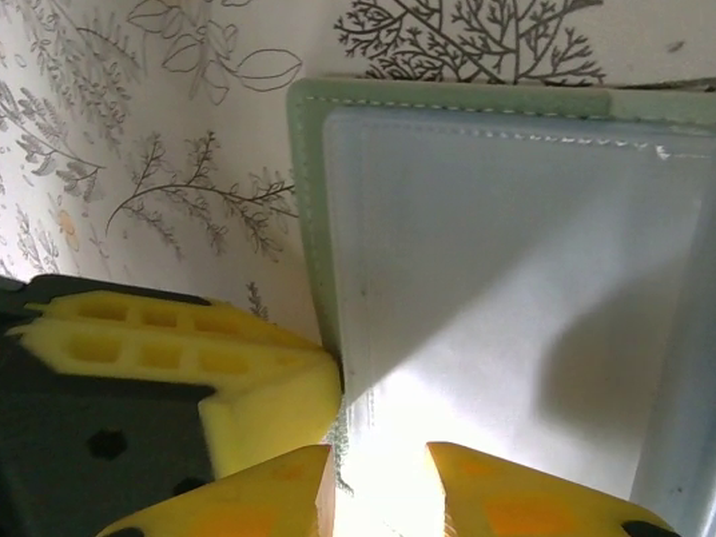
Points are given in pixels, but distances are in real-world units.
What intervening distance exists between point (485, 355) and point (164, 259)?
0.115 metres

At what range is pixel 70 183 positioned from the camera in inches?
7.87

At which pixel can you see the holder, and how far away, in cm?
(504, 258), 8.6 cm

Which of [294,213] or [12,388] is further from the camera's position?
[294,213]

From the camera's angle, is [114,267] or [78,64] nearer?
[78,64]

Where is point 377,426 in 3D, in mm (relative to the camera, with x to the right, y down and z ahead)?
(5, 38, 124)

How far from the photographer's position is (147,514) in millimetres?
67

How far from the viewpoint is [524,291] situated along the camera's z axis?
0.086 meters

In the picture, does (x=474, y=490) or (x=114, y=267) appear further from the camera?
(x=114, y=267)

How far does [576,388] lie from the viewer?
86 mm

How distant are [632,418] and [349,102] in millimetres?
74

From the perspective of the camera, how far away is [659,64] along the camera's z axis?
0.064 m

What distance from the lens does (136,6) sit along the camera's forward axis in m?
0.133

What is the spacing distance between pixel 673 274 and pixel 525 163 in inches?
1.02

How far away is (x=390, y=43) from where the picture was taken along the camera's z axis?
0.292 ft

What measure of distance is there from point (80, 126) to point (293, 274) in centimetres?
10.4

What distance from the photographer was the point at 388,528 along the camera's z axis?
0.139 meters

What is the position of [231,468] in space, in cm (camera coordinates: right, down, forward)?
(-2.3, 3.7, 9.6)
